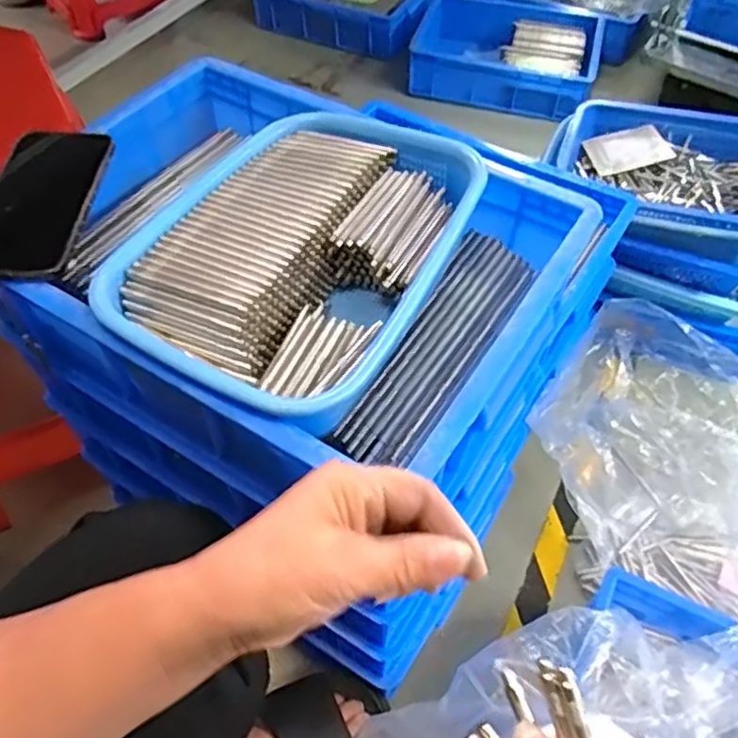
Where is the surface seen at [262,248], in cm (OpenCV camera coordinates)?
(-7.7, -8.6, 47.9)

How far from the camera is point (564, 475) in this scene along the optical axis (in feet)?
2.85

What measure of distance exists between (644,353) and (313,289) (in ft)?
2.31

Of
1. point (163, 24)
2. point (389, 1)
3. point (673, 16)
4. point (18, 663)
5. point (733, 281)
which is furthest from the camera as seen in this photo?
point (389, 1)

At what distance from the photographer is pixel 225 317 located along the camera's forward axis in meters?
0.44

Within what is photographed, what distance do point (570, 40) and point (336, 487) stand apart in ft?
5.14

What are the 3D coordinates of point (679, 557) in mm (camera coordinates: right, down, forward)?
(397, 242, 852)

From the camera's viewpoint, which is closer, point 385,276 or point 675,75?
point 385,276

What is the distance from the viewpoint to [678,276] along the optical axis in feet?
3.05

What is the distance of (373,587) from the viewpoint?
11.15 inches

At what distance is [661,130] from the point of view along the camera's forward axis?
100.9cm

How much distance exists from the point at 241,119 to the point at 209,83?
0.04m

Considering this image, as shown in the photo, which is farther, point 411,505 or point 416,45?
point 416,45

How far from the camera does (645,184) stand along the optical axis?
0.96m

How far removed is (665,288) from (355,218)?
0.61 metres

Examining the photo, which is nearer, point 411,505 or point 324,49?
point 411,505

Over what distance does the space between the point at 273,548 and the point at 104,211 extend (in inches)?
16.86

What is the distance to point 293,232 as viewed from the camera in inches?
19.29

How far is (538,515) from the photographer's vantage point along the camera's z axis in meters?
0.89

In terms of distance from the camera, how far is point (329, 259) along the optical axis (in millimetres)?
523

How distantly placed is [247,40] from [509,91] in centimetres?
63.5

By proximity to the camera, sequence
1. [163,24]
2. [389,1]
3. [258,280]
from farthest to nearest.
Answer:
[389,1]
[163,24]
[258,280]

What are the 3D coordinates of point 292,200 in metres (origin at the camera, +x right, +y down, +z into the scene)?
(-0.060, -0.132, 0.519)
